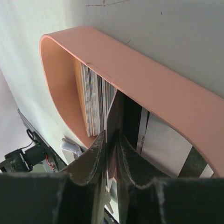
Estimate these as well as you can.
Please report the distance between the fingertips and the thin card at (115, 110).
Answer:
2.5 cm
